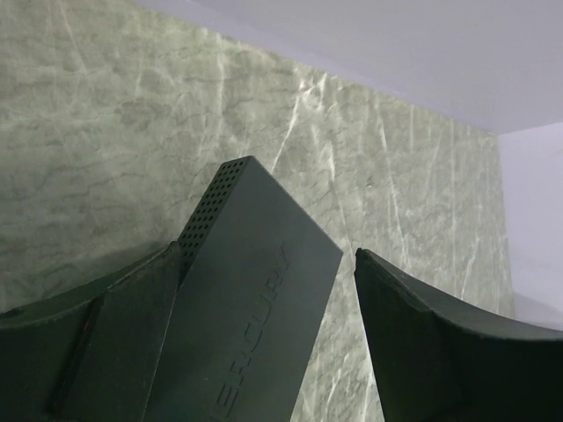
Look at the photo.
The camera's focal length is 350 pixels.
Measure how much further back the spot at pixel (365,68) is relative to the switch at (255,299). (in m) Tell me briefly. Something like 0.13 meters.
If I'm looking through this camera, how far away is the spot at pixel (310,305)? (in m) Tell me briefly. Depth: 0.21 meters.
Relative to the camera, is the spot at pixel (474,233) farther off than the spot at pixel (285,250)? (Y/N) Y
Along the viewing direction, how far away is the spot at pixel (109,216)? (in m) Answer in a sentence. Its depth is about 0.15 meters.
